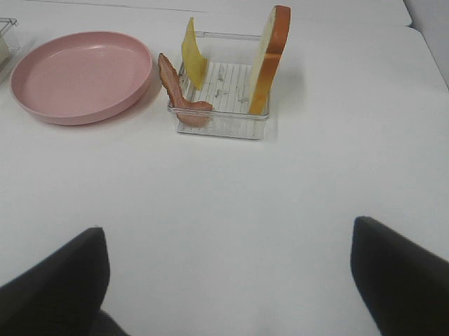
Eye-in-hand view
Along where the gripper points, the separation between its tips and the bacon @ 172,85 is 14 inches.
